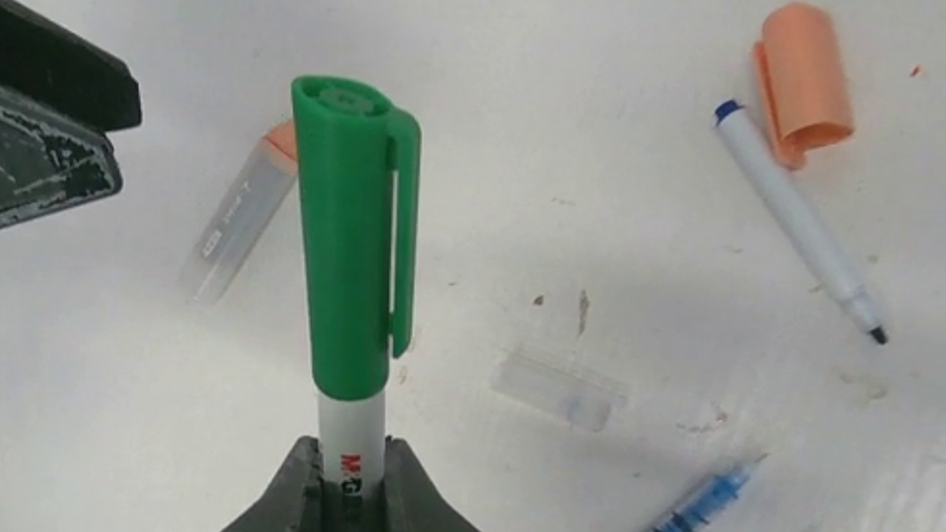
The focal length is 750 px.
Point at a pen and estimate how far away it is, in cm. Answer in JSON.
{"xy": [769, 178], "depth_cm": 22.8}
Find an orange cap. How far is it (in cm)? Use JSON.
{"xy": [798, 70], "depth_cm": 21.5}
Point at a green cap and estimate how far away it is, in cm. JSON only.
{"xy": [353, 139], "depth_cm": 8.3}
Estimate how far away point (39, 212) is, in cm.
15.8
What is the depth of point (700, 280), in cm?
24.3
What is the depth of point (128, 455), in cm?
36.9
